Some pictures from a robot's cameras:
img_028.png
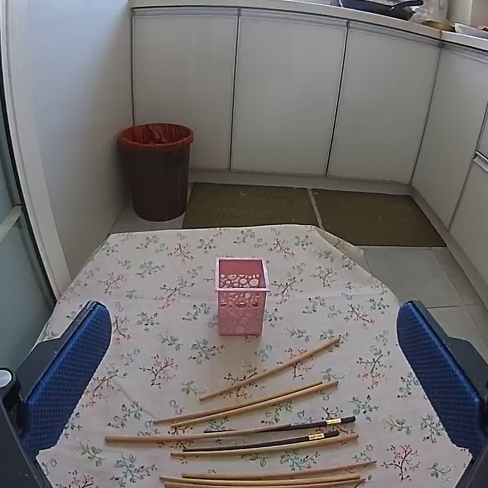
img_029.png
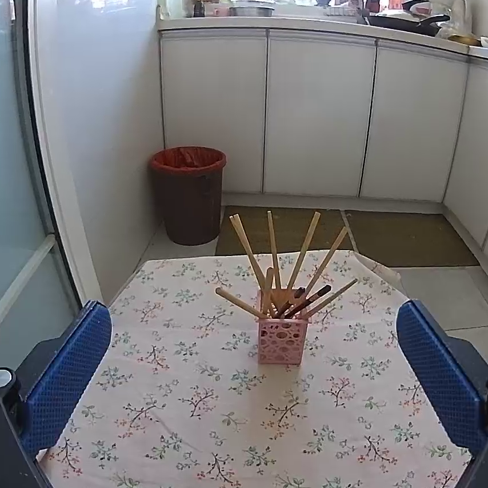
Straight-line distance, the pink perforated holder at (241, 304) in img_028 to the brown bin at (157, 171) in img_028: 29.9 in.
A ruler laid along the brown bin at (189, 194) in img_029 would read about 14.8 in.
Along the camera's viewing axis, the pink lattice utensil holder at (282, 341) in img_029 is 19.1 in out.
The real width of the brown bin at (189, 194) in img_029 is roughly 9.7 in.
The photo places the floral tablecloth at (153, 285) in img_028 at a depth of 24.0 in.
